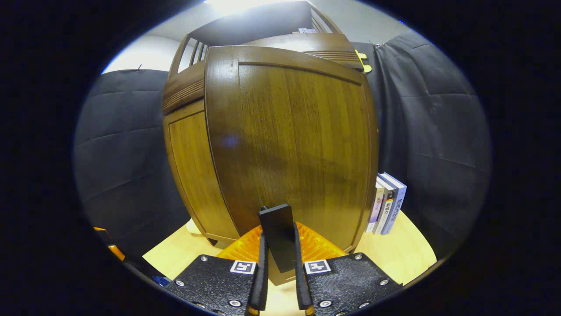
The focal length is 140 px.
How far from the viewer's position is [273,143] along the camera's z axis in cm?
13.5

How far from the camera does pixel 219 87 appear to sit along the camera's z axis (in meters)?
0.103

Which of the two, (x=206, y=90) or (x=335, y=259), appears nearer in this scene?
(x=335, y=259)

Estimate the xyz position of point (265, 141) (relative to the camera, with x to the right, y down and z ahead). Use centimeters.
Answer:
(-1.5, -2.2, 13.1)

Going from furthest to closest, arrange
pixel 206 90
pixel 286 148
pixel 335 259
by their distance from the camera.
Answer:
pixel 286 148, pixel 206 90, pixel 335 259

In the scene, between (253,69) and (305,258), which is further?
(253,69)

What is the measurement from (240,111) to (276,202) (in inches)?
4.38

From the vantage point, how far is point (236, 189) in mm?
123

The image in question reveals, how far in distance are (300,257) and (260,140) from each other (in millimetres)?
117

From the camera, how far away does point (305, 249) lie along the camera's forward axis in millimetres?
87

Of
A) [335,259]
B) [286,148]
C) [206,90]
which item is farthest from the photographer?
[286,148]

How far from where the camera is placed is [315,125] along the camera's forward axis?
0.497ft

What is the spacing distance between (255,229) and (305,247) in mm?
54

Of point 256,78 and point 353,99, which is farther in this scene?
point 353,99

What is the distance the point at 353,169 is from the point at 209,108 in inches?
7.85

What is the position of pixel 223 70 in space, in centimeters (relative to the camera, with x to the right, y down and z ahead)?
(-5.6, -10.1, 10.0)

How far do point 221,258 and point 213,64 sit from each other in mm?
186

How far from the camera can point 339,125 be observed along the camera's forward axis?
166 millimetres

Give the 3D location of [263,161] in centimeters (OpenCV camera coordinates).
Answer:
(-1.7, 0.0, 13.3)

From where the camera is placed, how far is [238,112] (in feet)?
0.382

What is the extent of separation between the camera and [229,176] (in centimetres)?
11.9

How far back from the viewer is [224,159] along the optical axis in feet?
0.381

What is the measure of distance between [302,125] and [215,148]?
0.092 m
